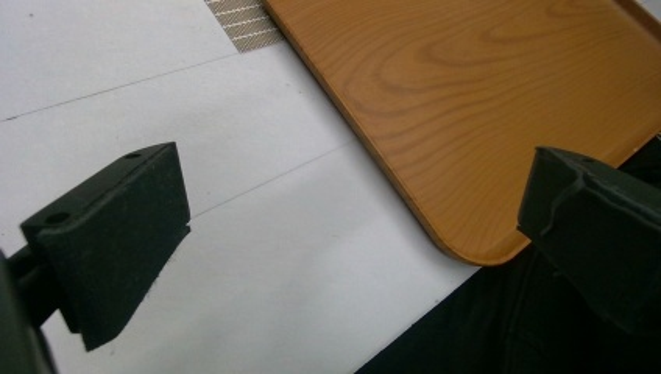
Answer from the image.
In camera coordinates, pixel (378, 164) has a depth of 21.4 cm.
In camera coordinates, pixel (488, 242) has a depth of 20.2 cm.
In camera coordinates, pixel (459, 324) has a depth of 18.0 cm.
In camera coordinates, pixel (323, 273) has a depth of 17.5 cm.
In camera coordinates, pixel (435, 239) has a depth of 19.2 cm.
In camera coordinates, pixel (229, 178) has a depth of 18.5 cm.
